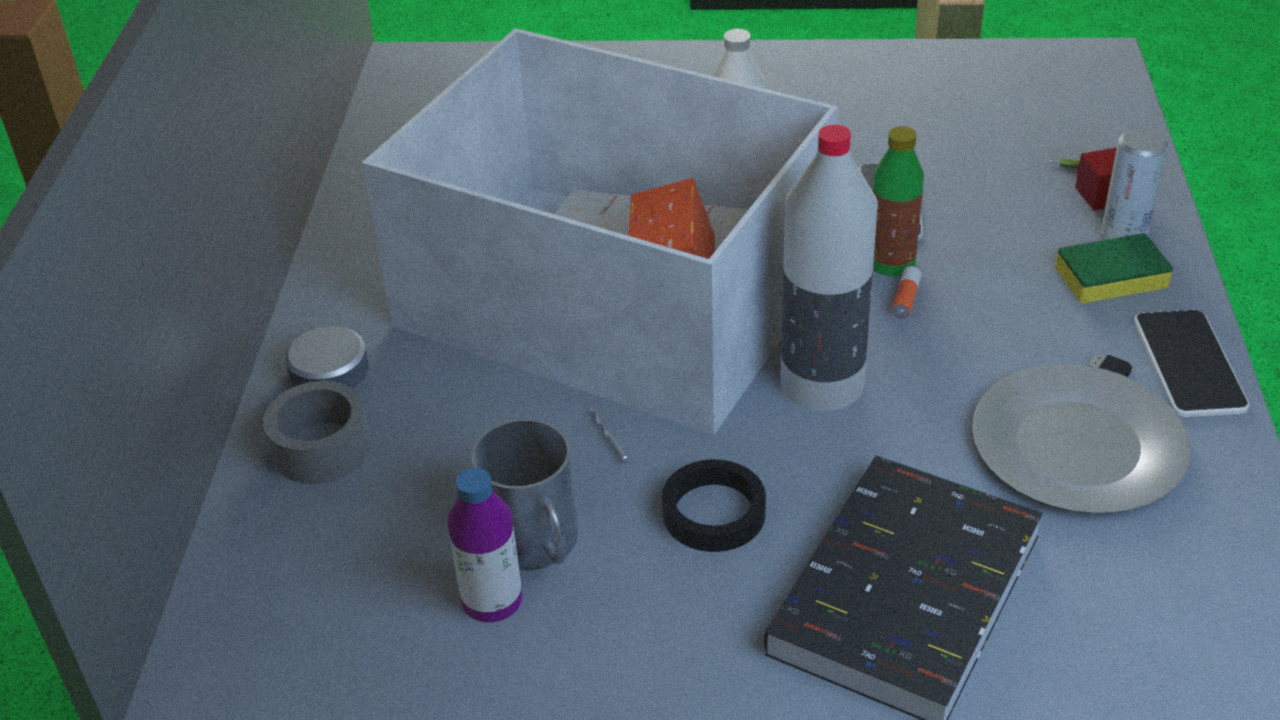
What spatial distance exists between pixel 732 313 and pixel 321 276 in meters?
0.54

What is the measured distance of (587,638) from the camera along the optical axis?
140.5cm

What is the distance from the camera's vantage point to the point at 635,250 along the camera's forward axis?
1.49 metres

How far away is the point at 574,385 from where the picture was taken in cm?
165.6

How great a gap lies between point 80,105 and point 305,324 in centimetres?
49.7

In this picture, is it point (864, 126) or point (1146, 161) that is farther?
point (864, 126)

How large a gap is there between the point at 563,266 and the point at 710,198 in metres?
0.31

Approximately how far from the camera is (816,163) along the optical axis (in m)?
1.46

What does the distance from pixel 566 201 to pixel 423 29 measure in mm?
1974

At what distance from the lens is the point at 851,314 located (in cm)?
153.6

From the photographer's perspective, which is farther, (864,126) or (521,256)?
(864,126)

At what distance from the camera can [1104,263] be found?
173.4 cm

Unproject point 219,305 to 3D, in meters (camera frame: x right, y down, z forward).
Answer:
(-0.429, -0.056, 1.594)

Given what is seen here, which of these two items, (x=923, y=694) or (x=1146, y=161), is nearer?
(x=923, y=694)

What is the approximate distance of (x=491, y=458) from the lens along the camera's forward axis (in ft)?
4.83

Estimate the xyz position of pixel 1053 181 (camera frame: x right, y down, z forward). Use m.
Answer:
(0.504, -0.218, 1.905)

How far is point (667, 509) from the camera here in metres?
1.49
